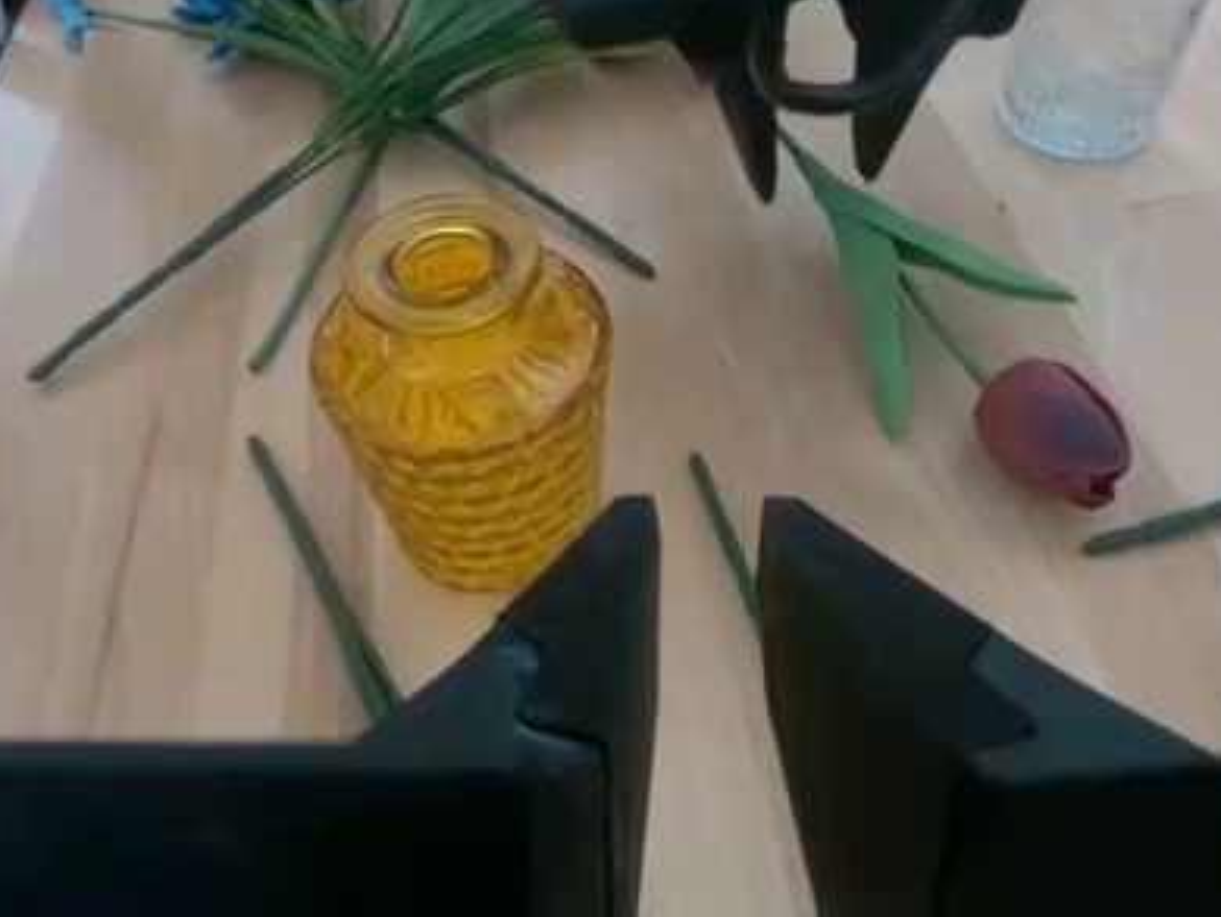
Can you tell whether the dark red tulip is broader than 2 cm? yep
What's the depth to the dark red tulip? 28.4 cm
